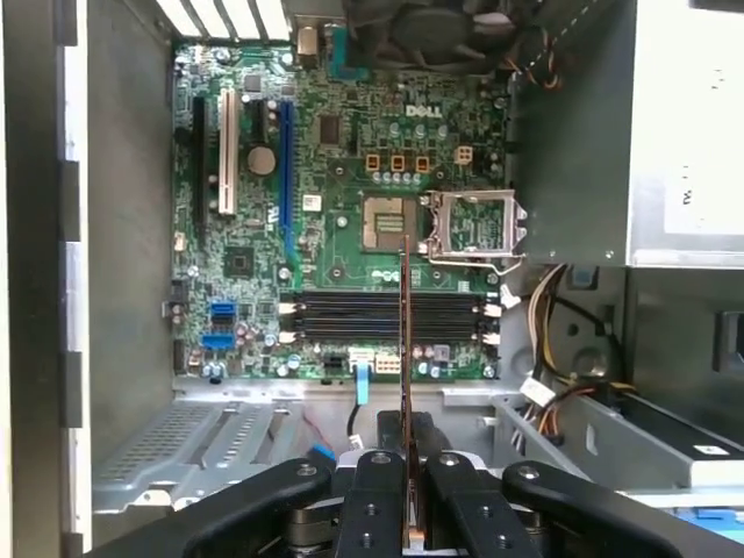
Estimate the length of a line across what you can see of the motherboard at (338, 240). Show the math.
Real size ~ 24.7 cm
Opposite edges: (337, 379), (341, 28)
Size in the image = sqrt((341 - 337)**2 + (379 - 28)**2) = 351 px
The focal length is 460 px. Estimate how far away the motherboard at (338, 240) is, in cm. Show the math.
Distance from the camera = focal length * real size / size in the image = 460 * 24.7 / 351 = 32.4 cm
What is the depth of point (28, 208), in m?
0.18
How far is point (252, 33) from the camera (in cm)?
31.9
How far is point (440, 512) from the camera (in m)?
0.10
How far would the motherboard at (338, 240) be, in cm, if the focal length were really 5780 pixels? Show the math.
Distance from the camera = focal length * real size / size in the image = 5780 * 24.7 / 351 = 406.7 cm
